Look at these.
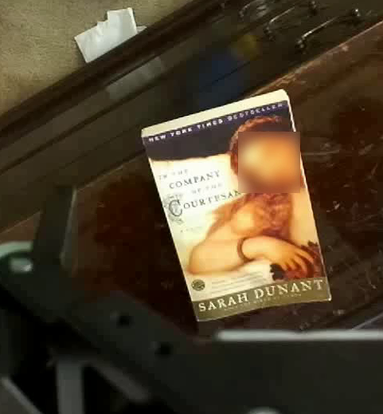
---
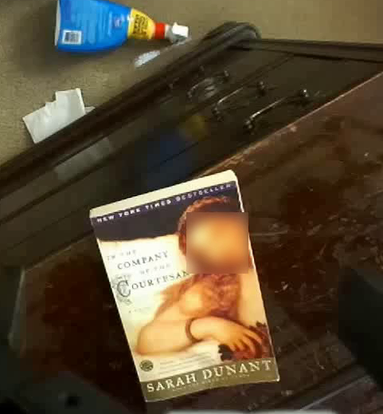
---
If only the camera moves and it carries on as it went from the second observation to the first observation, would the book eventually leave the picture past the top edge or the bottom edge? the top edge
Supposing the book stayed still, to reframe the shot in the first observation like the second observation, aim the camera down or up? up
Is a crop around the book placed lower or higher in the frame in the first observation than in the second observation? higher
